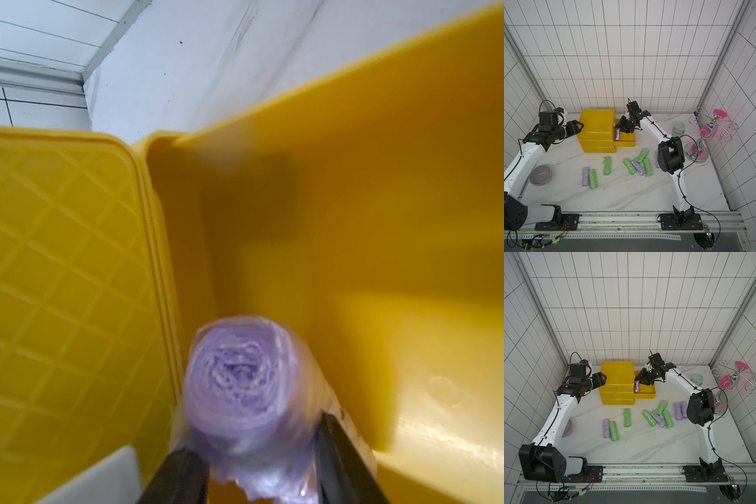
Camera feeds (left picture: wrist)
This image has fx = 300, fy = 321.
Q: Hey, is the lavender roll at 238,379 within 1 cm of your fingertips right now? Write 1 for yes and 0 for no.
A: 0
